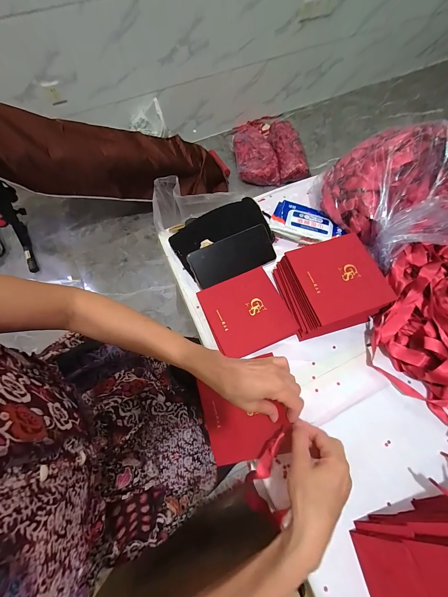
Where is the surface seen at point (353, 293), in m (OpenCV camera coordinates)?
(0.217, -0.009, 0.401)

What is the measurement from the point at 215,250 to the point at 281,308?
0.17 metres

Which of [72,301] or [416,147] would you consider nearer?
[72,301]

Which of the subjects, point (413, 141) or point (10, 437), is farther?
point (413, 141)

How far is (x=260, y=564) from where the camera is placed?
24.0cm

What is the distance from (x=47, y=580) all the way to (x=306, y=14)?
7.299ft

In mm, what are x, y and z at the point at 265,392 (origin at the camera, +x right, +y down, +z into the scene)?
(52, 117, 298)

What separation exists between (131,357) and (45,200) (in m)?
1.53

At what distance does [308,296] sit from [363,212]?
0.658 ft

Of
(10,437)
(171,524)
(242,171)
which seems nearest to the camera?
(10,437)

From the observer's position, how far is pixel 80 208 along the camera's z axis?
5.032 ft

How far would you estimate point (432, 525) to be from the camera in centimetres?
28.5

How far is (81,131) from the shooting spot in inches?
43.88

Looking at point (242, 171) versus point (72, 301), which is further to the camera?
point (242, 171)

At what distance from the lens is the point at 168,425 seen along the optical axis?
46.1 cm

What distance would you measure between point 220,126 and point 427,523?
2.08 meters

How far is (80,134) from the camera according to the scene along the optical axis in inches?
42.85

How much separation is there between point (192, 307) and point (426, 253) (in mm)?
413

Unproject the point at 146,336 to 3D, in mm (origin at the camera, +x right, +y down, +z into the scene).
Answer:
(-102, 51, 316)

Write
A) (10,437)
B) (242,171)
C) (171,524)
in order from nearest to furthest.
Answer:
(10,437) → (171,524) → (242,171)

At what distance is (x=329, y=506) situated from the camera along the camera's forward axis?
0.25 metres

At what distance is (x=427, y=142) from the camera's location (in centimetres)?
42.6

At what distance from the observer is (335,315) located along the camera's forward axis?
404mm
